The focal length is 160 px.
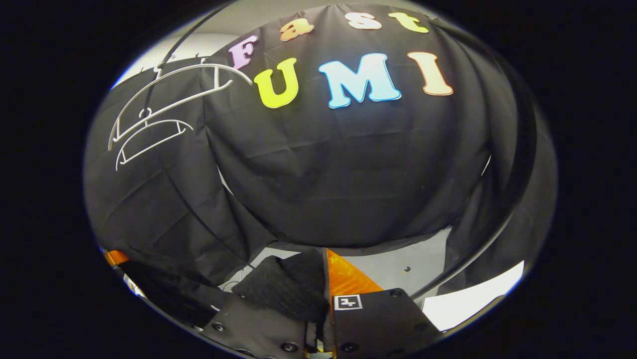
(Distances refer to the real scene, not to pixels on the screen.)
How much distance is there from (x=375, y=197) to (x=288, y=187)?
481mm

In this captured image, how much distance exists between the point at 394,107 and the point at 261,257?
144.7cm

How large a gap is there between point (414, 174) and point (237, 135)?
3.350 ft

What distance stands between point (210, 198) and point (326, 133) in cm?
92.4

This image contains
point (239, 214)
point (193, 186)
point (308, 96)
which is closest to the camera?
point (308, 96)

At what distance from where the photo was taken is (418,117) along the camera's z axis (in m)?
0.55

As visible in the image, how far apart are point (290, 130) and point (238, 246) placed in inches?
40.96

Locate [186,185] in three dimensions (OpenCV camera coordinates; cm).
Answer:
(-90.4, 2.0, 80.4)

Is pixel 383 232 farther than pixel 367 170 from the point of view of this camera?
Yes

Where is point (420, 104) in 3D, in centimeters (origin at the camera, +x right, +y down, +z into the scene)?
(44.6, -39.2, 52.3)

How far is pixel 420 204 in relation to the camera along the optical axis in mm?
781

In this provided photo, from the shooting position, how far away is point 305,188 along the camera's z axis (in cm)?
86.9

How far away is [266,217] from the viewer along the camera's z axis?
105.6 centimetres

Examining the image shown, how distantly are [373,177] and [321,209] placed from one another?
36.1cm

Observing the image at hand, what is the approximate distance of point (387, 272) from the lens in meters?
0.78

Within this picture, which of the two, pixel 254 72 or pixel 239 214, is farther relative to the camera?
pixel 239 214

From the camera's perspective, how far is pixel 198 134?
856 millimetres

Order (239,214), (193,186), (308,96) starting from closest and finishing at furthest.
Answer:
(308,96), (193,186), (239,214)

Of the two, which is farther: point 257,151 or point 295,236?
point 295,236

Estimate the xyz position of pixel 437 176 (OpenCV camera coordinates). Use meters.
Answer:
(0.625, -0.042, 0.683)

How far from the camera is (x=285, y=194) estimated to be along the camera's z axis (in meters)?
0.92

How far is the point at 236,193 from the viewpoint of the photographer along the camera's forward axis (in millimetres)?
1017

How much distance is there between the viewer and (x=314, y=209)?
917 mm
